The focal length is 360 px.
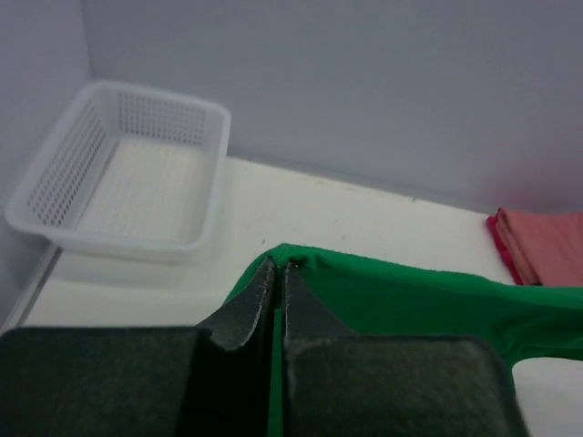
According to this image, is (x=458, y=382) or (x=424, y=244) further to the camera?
(x=424, y=244)

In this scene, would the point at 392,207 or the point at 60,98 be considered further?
the point at 392,207

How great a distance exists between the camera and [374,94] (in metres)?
0.662

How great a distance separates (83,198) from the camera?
600 millimetres

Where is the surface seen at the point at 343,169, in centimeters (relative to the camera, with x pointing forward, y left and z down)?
(81.0, -10.6, -11.8)

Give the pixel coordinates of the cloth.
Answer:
(401, 296)

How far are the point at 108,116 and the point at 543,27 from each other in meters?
0.772

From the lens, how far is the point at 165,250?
492mm

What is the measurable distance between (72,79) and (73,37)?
0.065 m

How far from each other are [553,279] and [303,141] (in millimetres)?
586

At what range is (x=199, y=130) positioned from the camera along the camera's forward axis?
710 mm

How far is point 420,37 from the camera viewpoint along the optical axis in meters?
0.579

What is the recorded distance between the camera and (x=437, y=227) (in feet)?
2.627

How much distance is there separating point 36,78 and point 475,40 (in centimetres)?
67.2

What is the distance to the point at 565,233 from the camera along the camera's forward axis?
31.82 inches

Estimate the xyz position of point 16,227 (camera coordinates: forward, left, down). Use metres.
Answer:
(0.439, 0.351, 0.007)

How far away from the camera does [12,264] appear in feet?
1.608

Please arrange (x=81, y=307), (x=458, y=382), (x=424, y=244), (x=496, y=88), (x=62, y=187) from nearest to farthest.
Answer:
(x=458, y=382) < (x=81, y=307) < (x=62, y=187) < (x=496, y=88) < (x=424, y=244)
